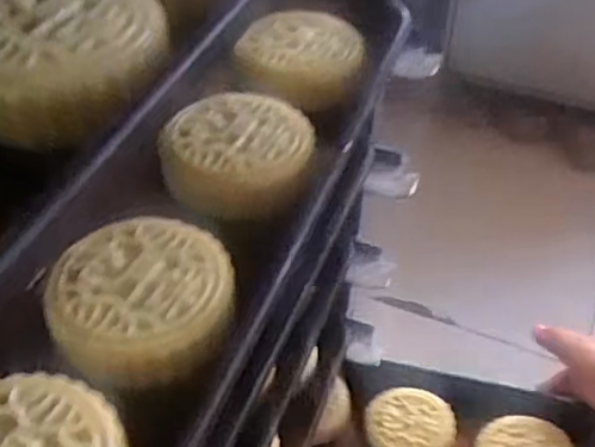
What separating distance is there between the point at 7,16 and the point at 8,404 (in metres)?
0.123

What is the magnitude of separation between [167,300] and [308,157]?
108mm

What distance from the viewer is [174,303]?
270 mm

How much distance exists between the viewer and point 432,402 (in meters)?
0.629

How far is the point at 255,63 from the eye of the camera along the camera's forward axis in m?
0.406

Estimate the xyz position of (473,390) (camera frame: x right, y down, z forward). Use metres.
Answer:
(0.150, 0.142, 0.634)

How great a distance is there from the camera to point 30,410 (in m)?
0.235

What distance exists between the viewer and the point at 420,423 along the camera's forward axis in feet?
2.021

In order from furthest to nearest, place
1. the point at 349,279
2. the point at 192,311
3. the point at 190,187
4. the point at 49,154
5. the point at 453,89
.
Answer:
1. the point at 453,89
2. the point at 349,279
3. the point at 190,187
4. the point at 192,311
5. the point at 49,154

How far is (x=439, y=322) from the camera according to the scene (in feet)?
4.167

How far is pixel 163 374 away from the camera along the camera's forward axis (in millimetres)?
268

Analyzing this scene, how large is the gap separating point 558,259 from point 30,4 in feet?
4.921

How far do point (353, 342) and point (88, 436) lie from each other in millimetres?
435

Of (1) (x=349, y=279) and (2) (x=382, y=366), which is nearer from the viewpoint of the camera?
(1) (x=349, y=279)

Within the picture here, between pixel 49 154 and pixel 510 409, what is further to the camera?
pixel 510 409

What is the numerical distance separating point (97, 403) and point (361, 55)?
241mm

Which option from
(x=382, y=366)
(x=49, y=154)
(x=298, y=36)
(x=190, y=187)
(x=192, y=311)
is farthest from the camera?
(x=382, y=366)

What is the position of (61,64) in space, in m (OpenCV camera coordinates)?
(-0.068, -0.046, 0.214)

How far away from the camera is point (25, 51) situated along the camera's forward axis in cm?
21.5

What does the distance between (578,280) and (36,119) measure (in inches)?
61.87

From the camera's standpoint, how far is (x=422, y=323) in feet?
4.143

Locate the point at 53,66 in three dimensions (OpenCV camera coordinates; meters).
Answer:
(-0.070, -0.045, 0.213)

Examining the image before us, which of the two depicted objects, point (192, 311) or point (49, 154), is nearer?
point (49, 154)
